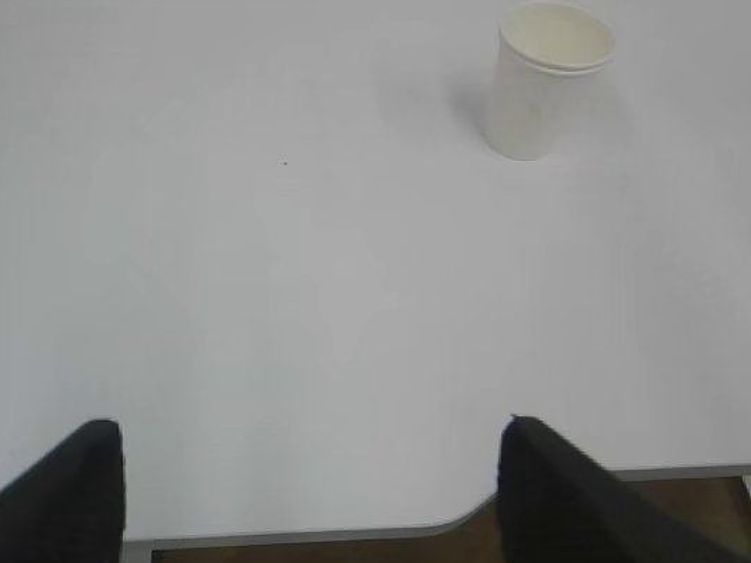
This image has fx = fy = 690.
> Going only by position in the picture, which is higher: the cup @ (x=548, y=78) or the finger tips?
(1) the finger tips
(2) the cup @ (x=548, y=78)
2
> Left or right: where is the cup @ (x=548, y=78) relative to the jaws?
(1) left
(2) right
2
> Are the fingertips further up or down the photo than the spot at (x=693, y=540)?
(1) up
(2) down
1
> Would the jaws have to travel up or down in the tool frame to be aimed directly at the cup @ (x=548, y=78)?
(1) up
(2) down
1
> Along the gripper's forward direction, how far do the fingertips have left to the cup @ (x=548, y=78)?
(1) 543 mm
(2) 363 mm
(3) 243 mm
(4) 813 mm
2
